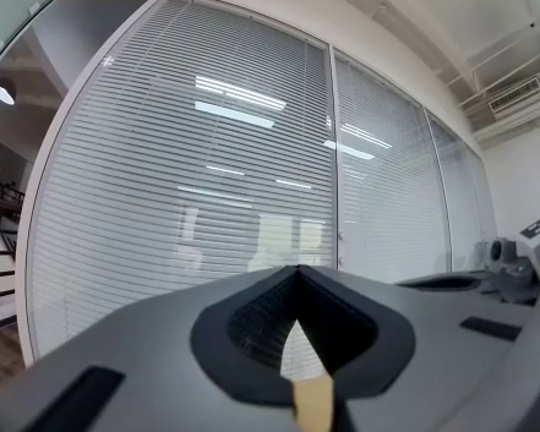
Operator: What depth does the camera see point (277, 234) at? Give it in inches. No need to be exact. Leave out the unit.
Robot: 26
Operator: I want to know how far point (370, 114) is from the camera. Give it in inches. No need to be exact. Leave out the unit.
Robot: 34
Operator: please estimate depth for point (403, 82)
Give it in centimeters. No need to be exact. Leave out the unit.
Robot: 111
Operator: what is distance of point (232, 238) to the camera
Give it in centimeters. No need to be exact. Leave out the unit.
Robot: 60
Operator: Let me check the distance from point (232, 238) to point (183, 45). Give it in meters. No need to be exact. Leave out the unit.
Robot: 0.86
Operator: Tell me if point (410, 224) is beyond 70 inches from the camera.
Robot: No
